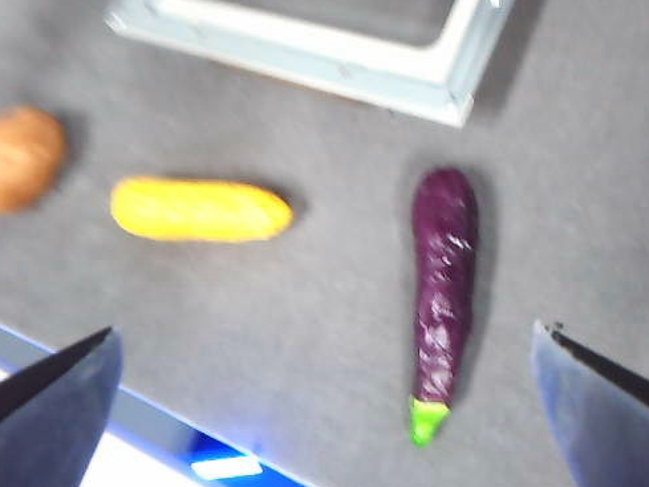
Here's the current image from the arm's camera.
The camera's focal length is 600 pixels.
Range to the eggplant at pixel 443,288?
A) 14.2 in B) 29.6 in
A
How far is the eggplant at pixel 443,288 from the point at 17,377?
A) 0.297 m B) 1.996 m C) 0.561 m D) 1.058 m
A
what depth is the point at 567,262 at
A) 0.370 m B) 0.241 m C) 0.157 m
A
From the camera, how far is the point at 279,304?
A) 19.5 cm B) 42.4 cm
B
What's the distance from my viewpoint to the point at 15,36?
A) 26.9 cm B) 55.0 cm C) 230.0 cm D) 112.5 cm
B
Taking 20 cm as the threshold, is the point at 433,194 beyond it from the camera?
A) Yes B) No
A
